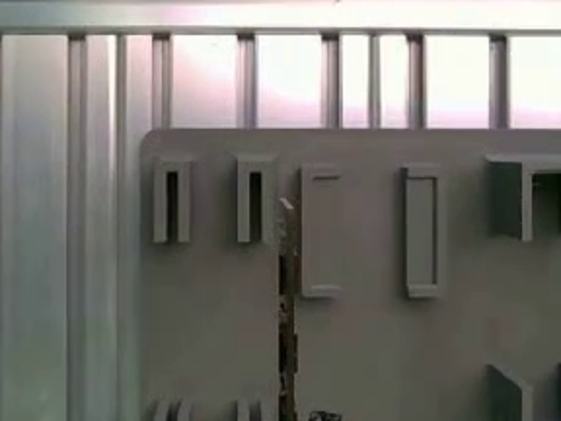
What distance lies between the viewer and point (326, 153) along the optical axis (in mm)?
354

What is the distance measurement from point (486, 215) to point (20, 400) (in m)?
0.232

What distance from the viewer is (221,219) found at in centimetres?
35.4

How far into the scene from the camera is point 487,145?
360 mm

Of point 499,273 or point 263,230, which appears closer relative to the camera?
point 263,230

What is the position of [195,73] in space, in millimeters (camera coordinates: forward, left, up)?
(354, 40, 64)

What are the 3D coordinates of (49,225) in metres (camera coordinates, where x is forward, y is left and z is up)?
(0.356, 0.108, -0.007)

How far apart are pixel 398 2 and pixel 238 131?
97 mm

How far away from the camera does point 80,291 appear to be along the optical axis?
0.359m

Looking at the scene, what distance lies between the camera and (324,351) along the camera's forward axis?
1.188ft

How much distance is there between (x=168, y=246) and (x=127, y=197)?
3.0 cm

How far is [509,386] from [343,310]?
0.253 feet

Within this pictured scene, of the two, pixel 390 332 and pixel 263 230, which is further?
pixel 390 332

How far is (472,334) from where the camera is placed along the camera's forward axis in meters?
0.366

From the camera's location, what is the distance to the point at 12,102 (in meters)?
0.350

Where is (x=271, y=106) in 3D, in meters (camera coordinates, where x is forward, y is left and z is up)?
(0.358, 0.004, 0.049)

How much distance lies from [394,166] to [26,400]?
20.3 cm

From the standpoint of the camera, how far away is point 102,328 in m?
0.361

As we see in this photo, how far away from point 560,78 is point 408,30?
7.5cm

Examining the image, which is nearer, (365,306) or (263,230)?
(263,230)

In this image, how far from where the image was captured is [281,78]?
0.357 meters
